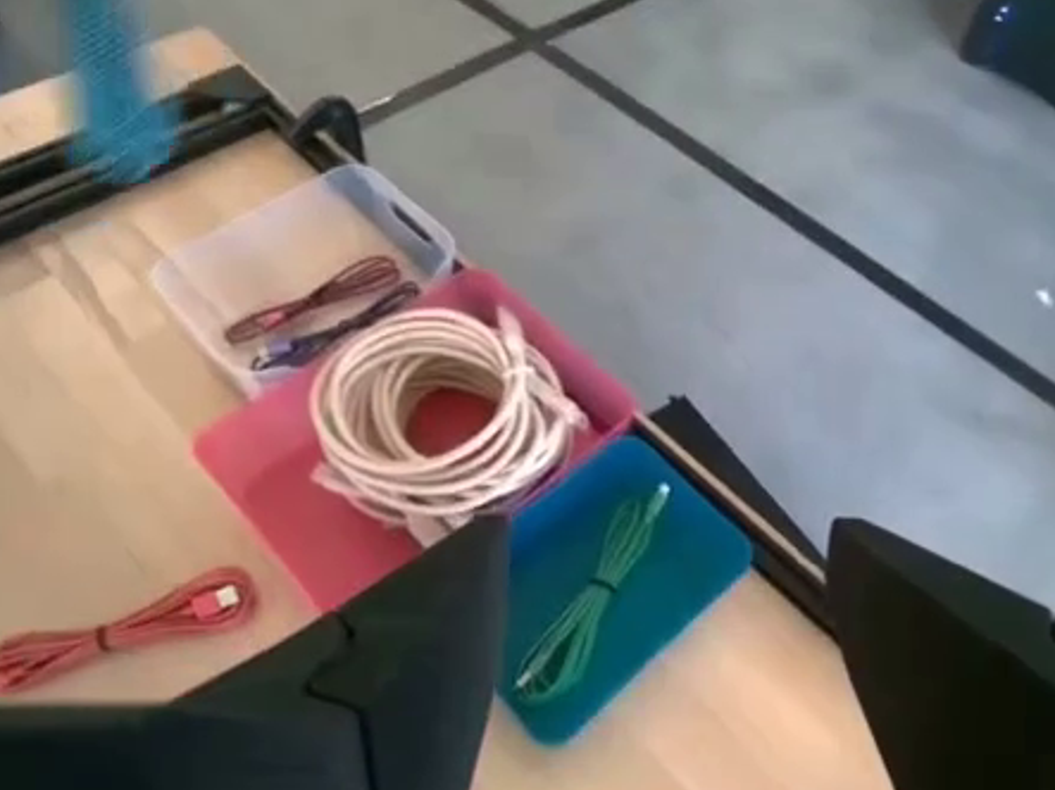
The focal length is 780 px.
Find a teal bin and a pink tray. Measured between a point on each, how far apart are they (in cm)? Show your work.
Teal bin: at (694, 562), depth ≈ 55.8 cm
Pink tray: at (339, 550), depth ≈ 54.4 cm
Gap in the image plane ≈ 25.1 cm
Depth gap = 55.8 − 54.4 = 1.4 cm
Distance = √(gap in the image plane² + depth gap²) = √(25.1² + 1.4²) = 25.1 cm
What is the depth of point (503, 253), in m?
1.870
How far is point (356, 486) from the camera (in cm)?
51.0
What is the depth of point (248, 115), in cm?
75.9
